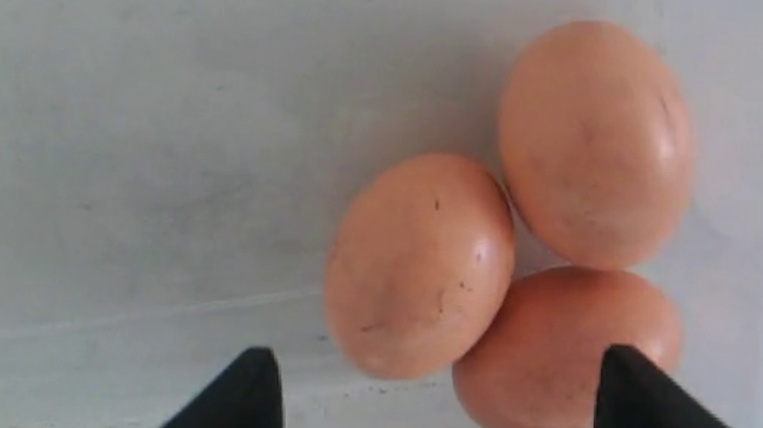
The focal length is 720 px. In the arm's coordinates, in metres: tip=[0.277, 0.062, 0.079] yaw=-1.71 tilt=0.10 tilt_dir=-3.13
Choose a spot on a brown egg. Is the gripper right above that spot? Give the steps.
Brown egg: pixel (526, 383)
Spot straight below the gripper: (437, 290)
Gap right in the image ~ 0.021 m
Gap up in the image ~ -0.025 m
Image right, in the arm's axes = (cos(yaw), sin(yaw)) = (cos(-1.71), sin(-1.71)) = (-0.139, -0.990)
Image up, in the arm's axes = (-sin(yaw), cos(yaw)) = (0.990, -0.139)
Move = gap right * image right + gap up * image up = 0.021 * (-0.139, -0.990) + (-0.025) * (0.990, -0.139) = (-0.028, -0.017) m
Target = tip + move = (0.277, 0.062) + (-0.028, -0.017) = (0.249, 0.045) m
Distance to move = sqrt((-0.028)**2 + (-0.017)**2) = 0.033 m
Lined up (within 0.02 m)? 0.033 >= 0.02, so no
